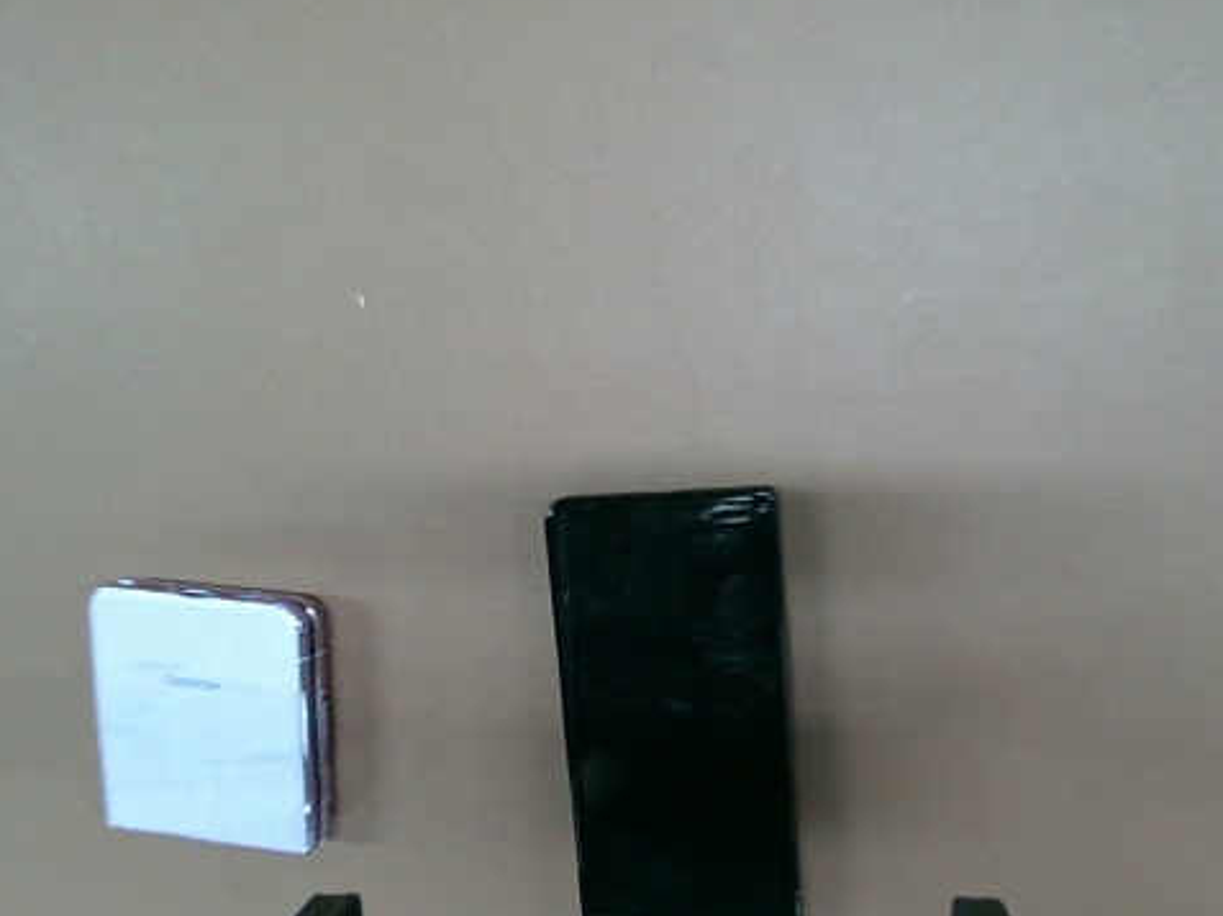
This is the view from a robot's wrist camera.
Query: I'm wondering whether the small squarish pale lavender-white phone is less wide than 20cm.
Result: Yes
Query: what depth is the small squarish pale lavender-white phone at
Measure in centimeters. Just the number.
Result: 32.2
